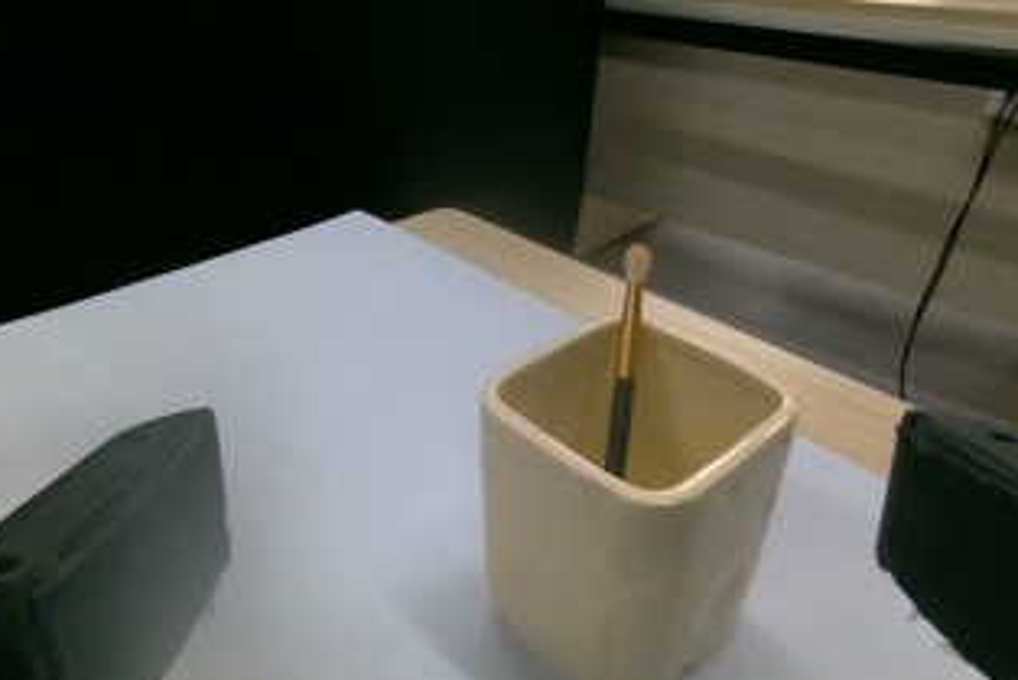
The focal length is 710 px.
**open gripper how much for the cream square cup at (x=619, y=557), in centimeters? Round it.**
10

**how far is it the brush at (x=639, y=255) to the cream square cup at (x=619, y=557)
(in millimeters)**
113

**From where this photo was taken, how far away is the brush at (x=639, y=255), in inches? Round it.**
10

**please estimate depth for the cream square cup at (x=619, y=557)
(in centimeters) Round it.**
20

